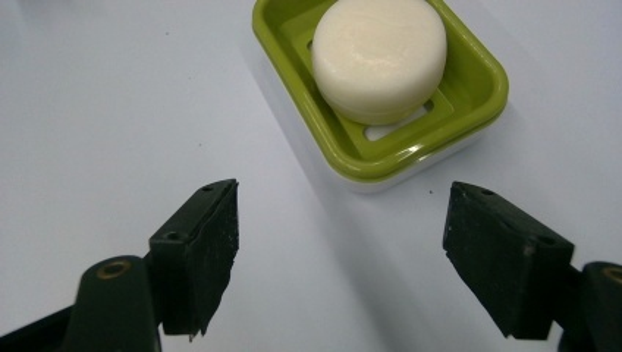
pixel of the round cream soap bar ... (x=379, y=56)
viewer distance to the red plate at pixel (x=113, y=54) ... Red plate not found.
